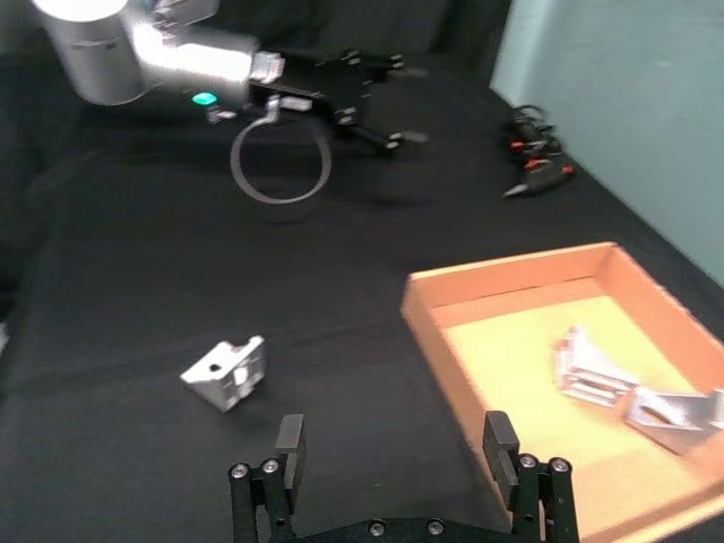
In camera coordinates, the box located at (437, 339) has a depth of 306 millimeters.
In camera coordinates, the point at (210, 299) has a depth of 341 millimeters.
Along the viewing axis, the point at (691, 417) lies beyond the point at (375, 482) by 41 millimeters.
The photo places the point at (611, 396) at a depth of 304 millimeters.
